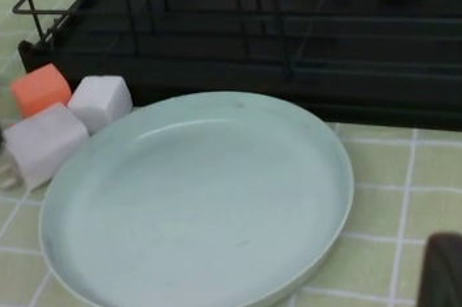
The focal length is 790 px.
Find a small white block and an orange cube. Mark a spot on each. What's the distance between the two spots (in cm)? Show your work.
Small white block: pixel (100, 102), depth: about 54.7 cm
Orange cube: pixel (41, 89), depth: about 56.5 cm
Gap in the image plane: about 4.4 cm
Depth gap = 56.5 - 54.7 = 1.8 cm
Distance = sqrt(gap in the image plane^2 + depth gap^2) = sqrt(4.4^2 + 1.8^2) = 4.8 cm
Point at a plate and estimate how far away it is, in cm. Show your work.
Pixel: (196, 211)
Edge pixels: (42, 211), (348, 211)
Apparent span = 348 - 42 = 306 px
Physical span: about 18.2 cm
Depth = focal length * physical span / apparent span = 790 * 18.2 / 306 = 47.0 cm
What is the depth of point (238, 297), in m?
0.419
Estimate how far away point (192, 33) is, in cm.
60.1
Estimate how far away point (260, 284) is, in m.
0.422
